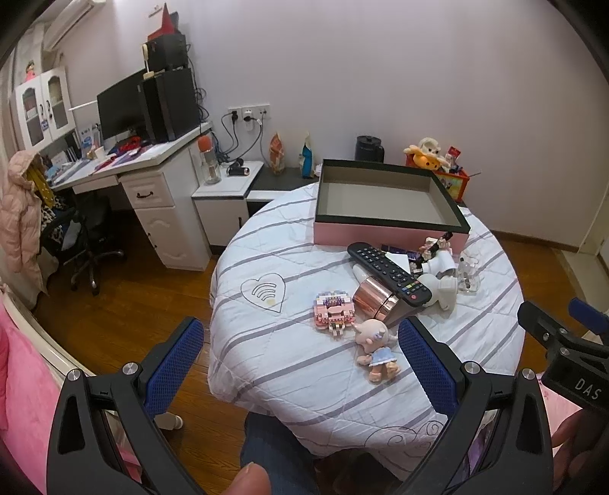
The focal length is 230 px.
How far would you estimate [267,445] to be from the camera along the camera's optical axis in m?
0.294

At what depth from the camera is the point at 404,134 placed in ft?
3.576

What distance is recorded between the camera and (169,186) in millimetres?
914

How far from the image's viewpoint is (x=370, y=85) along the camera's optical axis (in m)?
0.941

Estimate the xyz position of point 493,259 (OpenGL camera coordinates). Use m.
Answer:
(0.383, -0.018, -0.345)

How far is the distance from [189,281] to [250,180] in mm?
676

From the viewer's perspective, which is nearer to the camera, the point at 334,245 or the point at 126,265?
the point at 334,245

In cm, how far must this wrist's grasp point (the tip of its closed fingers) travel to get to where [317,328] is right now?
16.8

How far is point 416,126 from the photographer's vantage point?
1.041 meters

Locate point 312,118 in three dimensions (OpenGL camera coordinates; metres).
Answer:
(0.073, 0.707, -1.119)

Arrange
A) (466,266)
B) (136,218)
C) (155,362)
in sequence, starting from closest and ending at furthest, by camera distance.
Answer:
(155,362) → (466,266) → (136,218)

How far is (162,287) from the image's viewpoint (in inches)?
48.46

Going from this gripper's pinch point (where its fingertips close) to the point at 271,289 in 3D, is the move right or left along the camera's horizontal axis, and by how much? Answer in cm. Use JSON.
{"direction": "left", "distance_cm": 3.8}

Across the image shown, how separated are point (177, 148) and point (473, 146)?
1625 millimetres

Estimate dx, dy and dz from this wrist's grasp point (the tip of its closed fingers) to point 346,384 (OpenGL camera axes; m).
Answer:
(0.054, -0.116, -0.099)

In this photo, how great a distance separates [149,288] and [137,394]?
147.0 cm

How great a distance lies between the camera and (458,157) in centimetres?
109.3

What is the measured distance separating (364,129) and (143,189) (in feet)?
3.818

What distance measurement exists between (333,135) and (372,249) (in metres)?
1.036

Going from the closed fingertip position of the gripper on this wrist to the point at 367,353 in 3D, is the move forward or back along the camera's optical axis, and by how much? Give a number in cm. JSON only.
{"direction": "forward", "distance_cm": 11.6}

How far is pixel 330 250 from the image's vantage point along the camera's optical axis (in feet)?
1.251

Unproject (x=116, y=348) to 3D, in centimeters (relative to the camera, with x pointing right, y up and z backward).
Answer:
(-100.7, -54.5, -91.8)

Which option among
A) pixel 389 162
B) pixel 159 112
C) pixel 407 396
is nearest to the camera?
pixel 407 396

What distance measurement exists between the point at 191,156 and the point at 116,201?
4.636 feet

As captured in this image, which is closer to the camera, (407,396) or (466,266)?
(407,396)

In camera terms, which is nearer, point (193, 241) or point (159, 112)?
point (159, 112)

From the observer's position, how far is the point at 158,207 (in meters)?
0.974
